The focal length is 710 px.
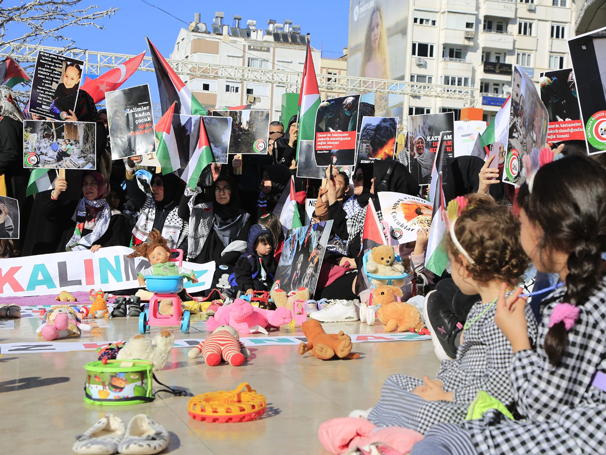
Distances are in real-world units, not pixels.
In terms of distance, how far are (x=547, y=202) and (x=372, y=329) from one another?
4406 mm

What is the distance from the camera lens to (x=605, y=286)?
2235mm

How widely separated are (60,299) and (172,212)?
5.84 ft

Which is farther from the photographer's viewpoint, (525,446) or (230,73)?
(230,73)

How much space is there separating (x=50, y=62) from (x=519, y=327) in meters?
7.88

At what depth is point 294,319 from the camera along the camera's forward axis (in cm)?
664

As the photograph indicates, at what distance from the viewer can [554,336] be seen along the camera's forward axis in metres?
2.17

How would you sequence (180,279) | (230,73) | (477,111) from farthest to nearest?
(230,73)
(477,111)
(180,279)

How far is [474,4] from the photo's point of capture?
5390cm

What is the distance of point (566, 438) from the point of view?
219 centimetres

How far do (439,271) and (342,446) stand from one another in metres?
3.21

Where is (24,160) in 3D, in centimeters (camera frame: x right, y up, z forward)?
(-334, 81, 846)

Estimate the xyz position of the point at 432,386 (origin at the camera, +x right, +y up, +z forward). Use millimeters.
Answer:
(535, -659, 2931)

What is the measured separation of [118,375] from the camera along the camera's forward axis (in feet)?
11.7

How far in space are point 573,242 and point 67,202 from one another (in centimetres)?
776

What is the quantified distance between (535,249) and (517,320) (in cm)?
25

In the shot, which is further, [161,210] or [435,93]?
[435,93]

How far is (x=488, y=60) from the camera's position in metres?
55.9

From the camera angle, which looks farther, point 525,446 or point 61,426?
point 61,426

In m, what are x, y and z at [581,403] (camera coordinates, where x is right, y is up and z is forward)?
(0.88, -0.55, 2.24)

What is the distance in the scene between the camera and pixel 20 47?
549 inches

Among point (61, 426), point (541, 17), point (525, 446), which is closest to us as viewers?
point (525, 446)

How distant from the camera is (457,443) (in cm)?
229
